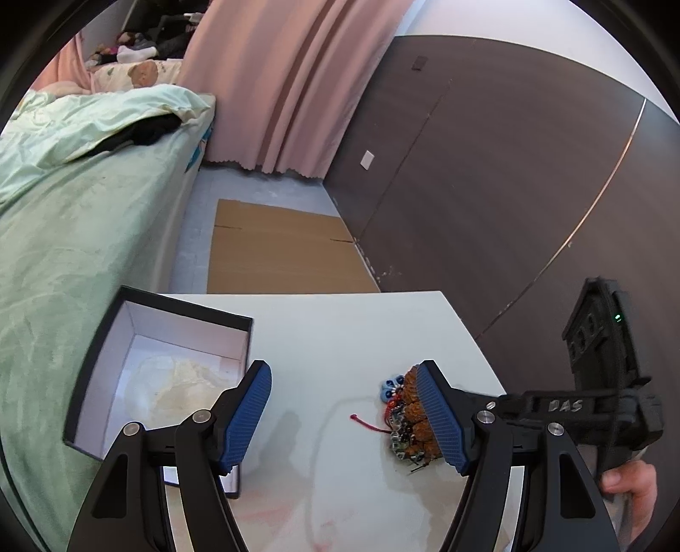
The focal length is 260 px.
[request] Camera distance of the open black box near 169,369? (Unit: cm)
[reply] About 16.3 centimetres.
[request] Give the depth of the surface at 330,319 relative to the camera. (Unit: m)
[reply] About 0.274 metres.
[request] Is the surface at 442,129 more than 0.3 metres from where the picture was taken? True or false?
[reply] True.
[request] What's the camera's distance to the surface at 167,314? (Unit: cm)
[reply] About 15.1 centimetres.
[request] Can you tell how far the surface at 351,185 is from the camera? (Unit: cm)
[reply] About 132.5 centimetres.
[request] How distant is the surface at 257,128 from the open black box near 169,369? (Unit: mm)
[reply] About 1418 millimetres.
